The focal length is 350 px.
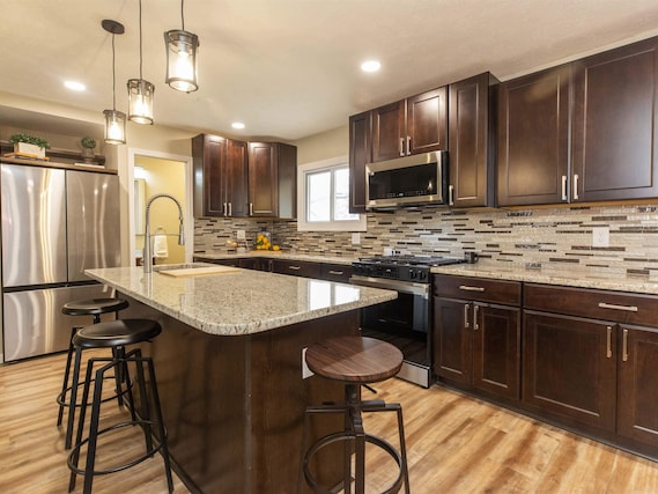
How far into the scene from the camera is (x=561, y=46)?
2.33 m

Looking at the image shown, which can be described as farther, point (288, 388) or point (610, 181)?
point (610, 181)

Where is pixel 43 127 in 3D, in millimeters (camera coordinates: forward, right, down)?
(3731, -3044, -1270)

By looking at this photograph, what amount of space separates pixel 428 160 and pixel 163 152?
118 inches

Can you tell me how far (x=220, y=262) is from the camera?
4107 millimetres

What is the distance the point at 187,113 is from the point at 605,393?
4.05 m

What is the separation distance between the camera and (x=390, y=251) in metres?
3.61

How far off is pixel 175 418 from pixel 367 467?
0.98 m

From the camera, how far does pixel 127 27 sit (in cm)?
210

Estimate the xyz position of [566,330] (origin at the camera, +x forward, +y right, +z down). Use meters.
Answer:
(2.03, 1.36, 0.48)

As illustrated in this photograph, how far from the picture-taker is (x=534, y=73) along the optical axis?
93.6 inches

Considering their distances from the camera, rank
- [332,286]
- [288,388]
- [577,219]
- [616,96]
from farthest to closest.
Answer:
1. [577,219]
2. [616,96]
3. [332,286]
4. [288,388]

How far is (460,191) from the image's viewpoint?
8.90ft

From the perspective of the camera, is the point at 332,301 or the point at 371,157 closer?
the point at 332,301

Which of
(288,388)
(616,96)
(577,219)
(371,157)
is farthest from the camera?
(371,157)

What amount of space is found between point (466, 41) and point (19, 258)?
3942 mm

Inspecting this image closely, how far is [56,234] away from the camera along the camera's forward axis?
323 cm

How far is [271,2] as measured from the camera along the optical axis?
188 cm

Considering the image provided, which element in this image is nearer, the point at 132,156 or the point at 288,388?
the point at 288,388

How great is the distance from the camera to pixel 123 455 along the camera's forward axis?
1.85 m

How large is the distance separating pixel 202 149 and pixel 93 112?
1.10 m

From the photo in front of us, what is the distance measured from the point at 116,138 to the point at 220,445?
75.8 inches

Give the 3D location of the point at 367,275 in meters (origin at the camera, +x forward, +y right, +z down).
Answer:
(2.98, 0.32, 0.24)
